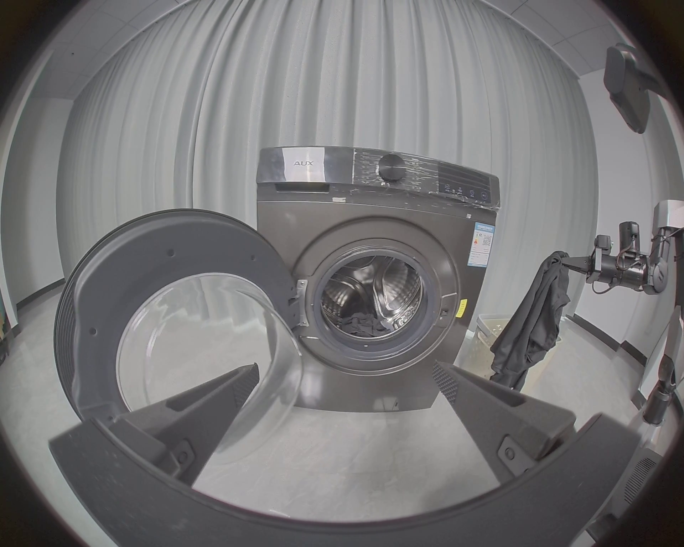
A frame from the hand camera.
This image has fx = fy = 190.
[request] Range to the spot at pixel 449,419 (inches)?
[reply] Around 21.6 in.
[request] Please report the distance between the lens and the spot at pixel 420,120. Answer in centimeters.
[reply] The spot at pixel 420,120 sits about 72.3 cm away.
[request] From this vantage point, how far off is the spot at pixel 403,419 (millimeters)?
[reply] It's roughly 574 mm from the lens.
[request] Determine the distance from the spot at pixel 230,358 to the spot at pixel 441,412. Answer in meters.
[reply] Best guess: 0.800 m.
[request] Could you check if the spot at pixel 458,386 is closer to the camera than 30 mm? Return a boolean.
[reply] False
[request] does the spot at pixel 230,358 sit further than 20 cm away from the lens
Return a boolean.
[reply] True
